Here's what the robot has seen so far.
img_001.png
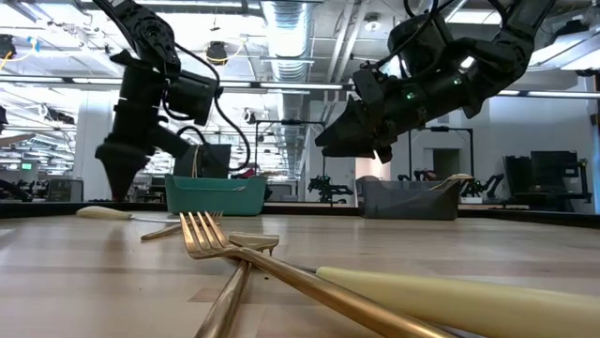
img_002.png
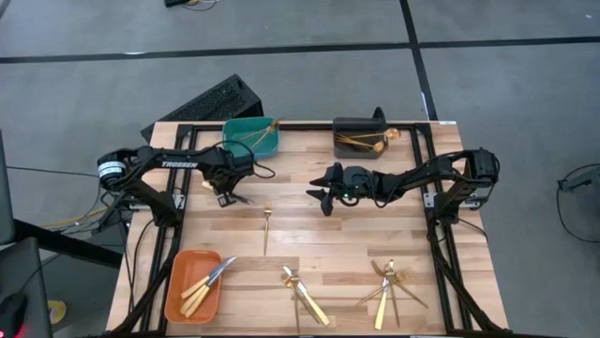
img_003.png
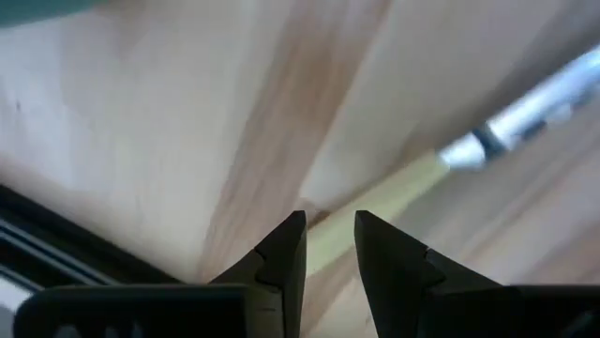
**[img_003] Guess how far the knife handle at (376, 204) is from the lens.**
13.2 centimeters

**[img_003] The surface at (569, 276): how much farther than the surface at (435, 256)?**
5.0 centimeters

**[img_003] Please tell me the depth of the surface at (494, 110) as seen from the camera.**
10.3 centimeters

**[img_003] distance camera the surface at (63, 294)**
3.5 centimeters

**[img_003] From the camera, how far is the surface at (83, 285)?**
20.5 centimeters

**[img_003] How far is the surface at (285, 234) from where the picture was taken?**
8.4 centimeters

